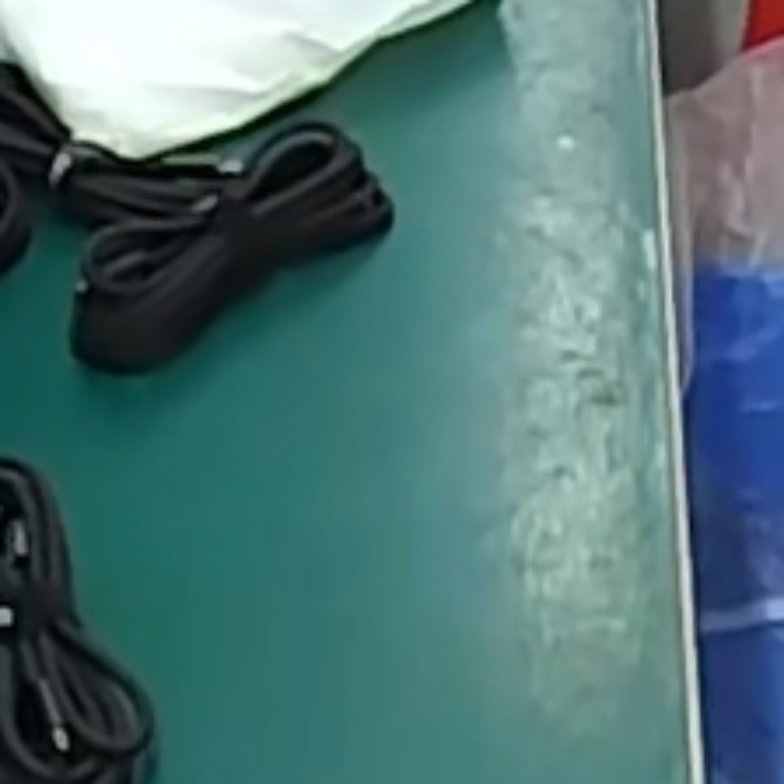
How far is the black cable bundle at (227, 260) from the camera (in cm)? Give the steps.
Opposite edges: (69, 334), (365, 158)
True span ≈ 10.3 cm
Span in pixels = √((365 − 69)² + (334 − 158)²) = 344 px
Focal length ≈ 2140 px
Distance from the camera = focal length × true span ÷ span in pixels = 2140 × 10.3 ÷ 344 = 64.1 cm
